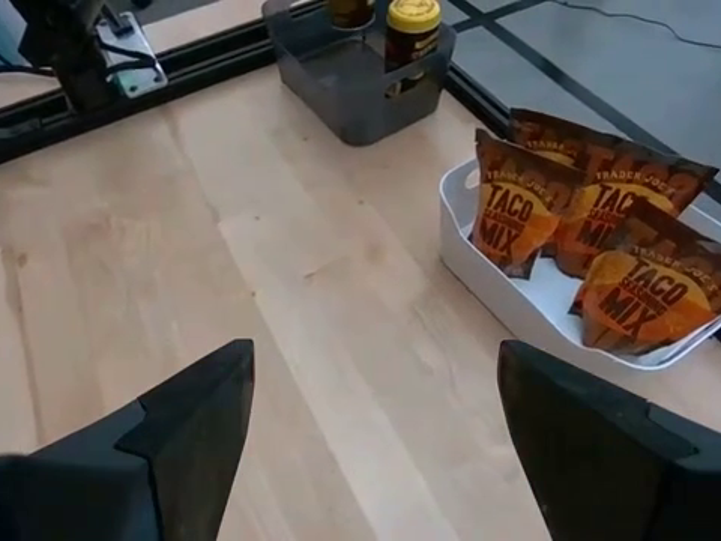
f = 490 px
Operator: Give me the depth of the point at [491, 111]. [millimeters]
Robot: approximately 511 mm
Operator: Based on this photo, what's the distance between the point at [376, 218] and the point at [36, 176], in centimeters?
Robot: approximately 37.6 cm
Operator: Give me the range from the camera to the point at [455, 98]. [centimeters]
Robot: approximately 55.4 cm
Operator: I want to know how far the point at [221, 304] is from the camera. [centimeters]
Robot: approximately 41.2 cm
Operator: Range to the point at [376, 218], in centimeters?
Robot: approximately 46.1 cm
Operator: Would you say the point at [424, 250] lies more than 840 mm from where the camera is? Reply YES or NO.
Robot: NO
